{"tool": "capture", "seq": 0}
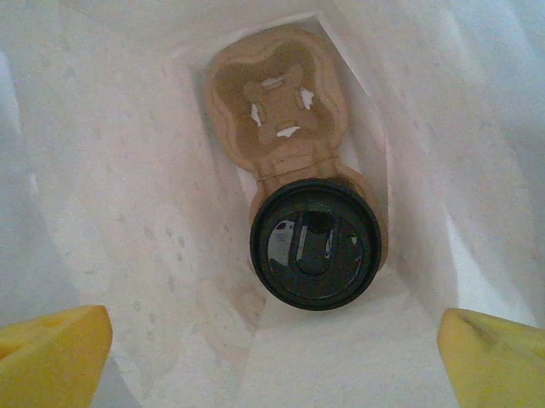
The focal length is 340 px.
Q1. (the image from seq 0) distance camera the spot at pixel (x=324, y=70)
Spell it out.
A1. twenty-six centimetres

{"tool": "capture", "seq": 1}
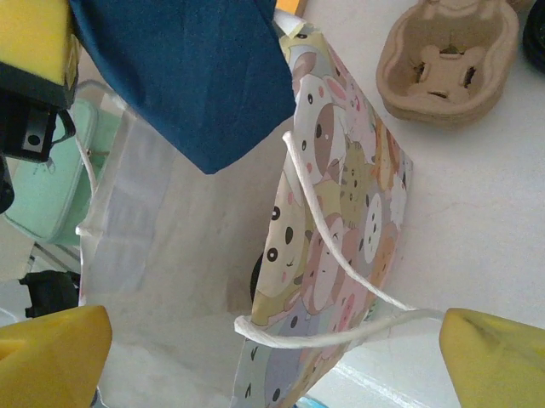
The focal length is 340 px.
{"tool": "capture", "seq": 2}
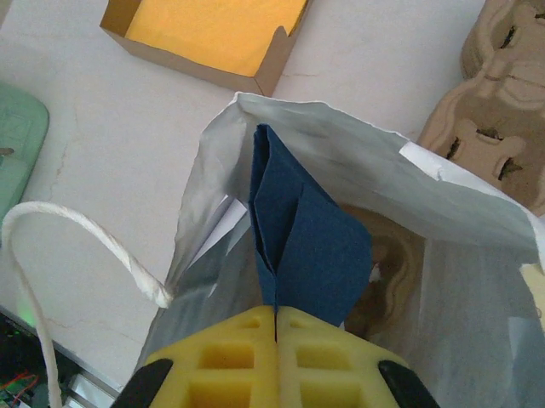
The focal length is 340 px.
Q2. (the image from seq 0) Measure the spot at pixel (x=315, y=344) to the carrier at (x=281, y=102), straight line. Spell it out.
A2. nineteen centimetres

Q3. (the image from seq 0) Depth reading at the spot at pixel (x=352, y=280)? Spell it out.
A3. twenty-one centimetres

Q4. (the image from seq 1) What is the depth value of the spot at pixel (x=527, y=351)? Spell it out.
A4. seven centimetres

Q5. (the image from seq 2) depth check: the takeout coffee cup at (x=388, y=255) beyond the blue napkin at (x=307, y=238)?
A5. yes

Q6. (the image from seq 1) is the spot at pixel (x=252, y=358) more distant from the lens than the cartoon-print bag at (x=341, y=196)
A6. no

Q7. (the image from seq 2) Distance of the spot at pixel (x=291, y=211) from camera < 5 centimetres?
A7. no

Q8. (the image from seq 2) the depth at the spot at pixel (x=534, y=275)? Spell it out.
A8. nine centimetres

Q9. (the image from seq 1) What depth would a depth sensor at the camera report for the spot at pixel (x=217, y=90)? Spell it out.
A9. sixteen centimetres

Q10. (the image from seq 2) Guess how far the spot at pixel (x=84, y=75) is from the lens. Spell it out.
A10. forty-five centimetres

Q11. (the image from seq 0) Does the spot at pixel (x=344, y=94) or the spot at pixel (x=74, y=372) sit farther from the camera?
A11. the spot at pixel (x=344, y=94)

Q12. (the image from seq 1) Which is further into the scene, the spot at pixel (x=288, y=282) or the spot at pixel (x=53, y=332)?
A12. the spot at pixel (x=288, y=282)

